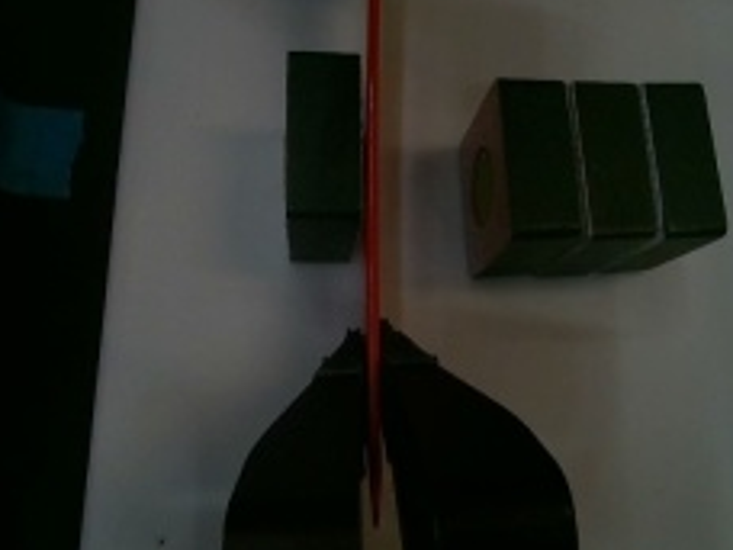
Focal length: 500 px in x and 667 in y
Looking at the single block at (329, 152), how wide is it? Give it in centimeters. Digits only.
1.9
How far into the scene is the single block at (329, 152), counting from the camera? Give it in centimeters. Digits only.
12.6
